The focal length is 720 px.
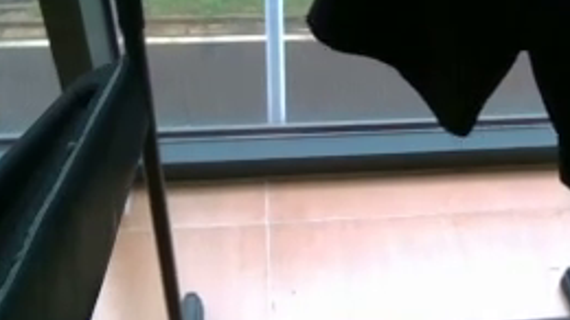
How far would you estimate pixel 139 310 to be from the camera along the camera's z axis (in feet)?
4.682

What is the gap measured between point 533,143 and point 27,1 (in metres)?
1.125

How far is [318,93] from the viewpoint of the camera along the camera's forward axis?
161.4 cm

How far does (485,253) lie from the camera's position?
1504 mm

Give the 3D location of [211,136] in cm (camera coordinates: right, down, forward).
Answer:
(-16.4, -5.6, 166.7)

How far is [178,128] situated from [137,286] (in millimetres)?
382

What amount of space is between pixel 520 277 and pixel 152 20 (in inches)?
36.18

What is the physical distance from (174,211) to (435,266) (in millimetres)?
569

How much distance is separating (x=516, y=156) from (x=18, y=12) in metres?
1.112

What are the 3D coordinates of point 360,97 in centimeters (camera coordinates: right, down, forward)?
(17.4, -14.5, 162.8)

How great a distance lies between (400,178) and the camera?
1656mm

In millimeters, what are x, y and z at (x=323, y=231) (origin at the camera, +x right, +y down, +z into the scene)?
(85, 150, 1551)

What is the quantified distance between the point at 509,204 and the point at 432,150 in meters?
0.213

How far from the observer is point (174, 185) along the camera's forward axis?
5.386 ft

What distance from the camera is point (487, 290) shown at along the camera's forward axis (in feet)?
4.736

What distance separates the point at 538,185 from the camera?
1.638m

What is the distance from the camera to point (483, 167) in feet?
5.450

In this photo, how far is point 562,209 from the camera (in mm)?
1583
